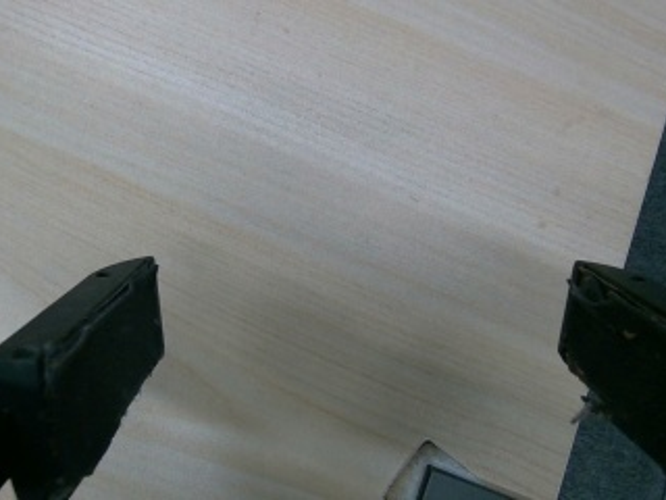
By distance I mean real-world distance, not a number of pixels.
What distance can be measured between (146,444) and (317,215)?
3.02 inches

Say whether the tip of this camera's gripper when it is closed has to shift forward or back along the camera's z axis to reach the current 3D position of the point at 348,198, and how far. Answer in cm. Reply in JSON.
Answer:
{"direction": "forward", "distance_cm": 1.9}

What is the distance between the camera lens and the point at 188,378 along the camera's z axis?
0.395 ft

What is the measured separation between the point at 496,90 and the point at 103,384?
133mm

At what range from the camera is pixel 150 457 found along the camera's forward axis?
0.12 m

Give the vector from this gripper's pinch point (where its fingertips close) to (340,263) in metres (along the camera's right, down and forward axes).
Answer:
(-0.003, -0.003, 0.016)

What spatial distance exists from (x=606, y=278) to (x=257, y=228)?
3.36 inches

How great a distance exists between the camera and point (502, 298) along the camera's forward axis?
0.13m

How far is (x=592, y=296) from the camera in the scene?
0.08 m

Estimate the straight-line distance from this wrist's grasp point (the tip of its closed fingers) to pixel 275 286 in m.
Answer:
0.03

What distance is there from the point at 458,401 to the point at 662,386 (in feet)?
0.21

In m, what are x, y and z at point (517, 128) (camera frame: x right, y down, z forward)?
(0.056, -0.037, 0.140)

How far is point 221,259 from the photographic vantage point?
0.414 ft

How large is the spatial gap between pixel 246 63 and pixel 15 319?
97 mm

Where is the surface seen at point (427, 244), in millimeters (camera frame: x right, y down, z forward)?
(27, -2, 132)

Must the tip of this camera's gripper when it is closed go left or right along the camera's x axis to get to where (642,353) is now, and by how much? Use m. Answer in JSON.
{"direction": "right", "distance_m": 0.042}

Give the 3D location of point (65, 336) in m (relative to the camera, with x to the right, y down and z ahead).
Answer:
(-0.038, 0.012, 0.063)

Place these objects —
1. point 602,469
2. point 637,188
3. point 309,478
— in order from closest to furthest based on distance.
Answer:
point 309,478 → point 637,188 → point 602,469

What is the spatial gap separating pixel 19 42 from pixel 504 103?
0.15 meters

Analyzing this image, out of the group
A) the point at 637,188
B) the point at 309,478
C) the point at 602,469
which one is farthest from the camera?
the point at 602,469

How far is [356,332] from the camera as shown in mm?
126

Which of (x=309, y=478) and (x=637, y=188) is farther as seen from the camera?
(x=637, y=188)

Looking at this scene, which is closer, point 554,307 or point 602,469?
point 554,307

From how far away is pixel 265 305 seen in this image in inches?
4.93

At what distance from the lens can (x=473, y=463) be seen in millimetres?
124

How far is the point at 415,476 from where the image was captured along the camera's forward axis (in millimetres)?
121

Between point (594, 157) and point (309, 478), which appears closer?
point (309, 478)
